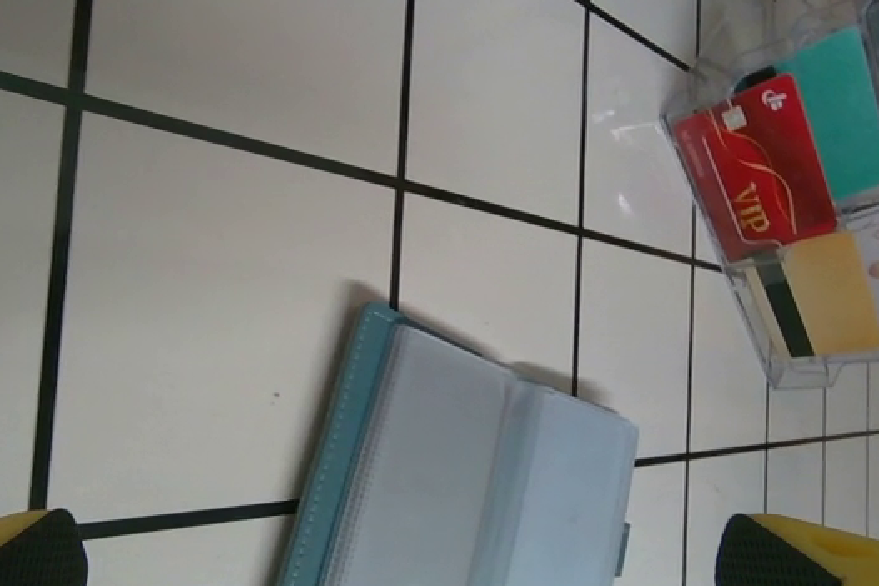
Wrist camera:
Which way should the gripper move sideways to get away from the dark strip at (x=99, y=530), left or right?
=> right
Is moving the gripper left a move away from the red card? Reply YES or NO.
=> YES
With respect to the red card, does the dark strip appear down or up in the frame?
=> down
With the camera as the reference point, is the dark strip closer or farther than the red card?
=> closer
